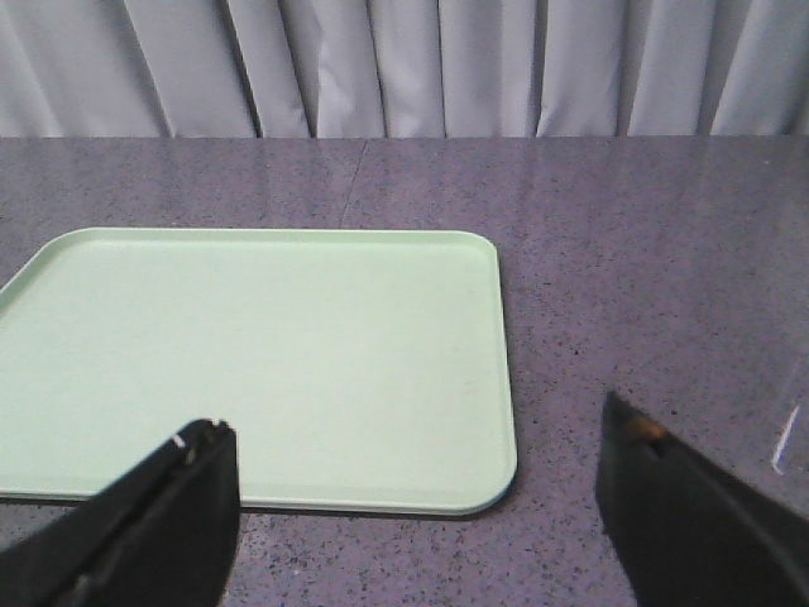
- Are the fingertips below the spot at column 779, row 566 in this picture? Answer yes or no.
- No
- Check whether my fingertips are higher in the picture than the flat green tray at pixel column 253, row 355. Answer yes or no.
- No
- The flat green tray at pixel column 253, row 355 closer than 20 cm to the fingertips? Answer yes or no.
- No
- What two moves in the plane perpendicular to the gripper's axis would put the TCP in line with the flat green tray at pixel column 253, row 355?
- Left: 10.4 cm, down: 11.9 cm
